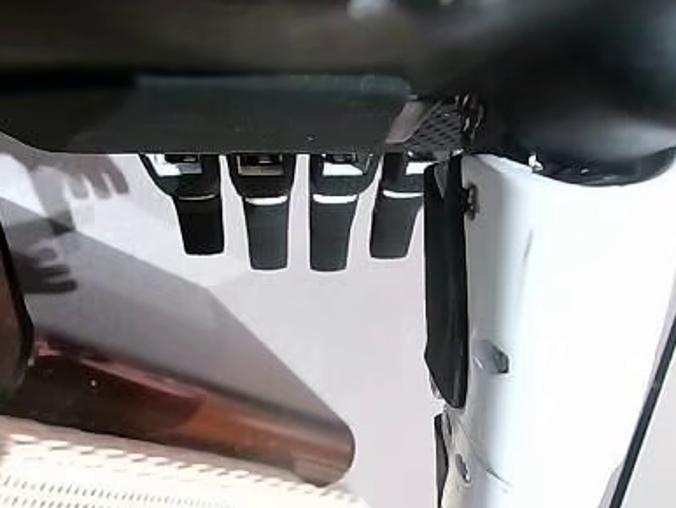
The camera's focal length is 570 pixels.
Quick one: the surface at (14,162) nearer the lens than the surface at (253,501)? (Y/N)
N
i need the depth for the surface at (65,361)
About 32 cm from the camera.
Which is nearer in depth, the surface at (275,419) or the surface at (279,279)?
The surface at (275,419).
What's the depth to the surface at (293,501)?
Its depth is about 37 cm.
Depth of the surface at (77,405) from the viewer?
The camera is 33 cm from the surface at (77,405).
